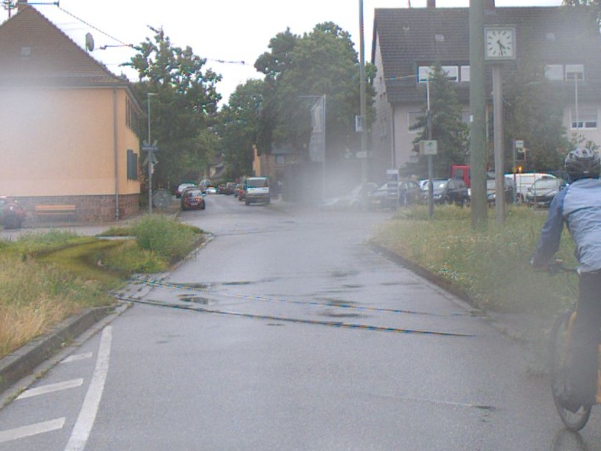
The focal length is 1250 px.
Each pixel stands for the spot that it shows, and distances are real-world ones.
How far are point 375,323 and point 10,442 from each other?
6.50m

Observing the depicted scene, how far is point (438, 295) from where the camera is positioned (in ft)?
54.6

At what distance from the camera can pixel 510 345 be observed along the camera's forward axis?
10948 millimetres

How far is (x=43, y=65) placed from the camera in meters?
65.2

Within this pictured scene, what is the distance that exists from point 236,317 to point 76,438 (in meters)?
7.23

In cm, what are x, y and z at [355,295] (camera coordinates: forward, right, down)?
(1698, 75, 89)

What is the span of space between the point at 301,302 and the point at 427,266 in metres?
5.71

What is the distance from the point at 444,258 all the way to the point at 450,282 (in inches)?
98.8

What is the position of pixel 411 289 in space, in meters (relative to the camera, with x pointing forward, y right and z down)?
(17.38, 1.54, 0.85)

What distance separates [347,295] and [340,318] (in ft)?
10.1

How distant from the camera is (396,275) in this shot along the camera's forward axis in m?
20.7

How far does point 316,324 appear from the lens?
1351cm

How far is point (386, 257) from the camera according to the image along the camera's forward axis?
88.3 feet

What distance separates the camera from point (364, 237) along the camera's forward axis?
32.7 m

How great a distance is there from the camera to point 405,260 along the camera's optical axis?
79.9 ft

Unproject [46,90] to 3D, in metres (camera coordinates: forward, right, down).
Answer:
(64.41, -13.02, -6.61)

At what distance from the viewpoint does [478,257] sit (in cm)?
1862
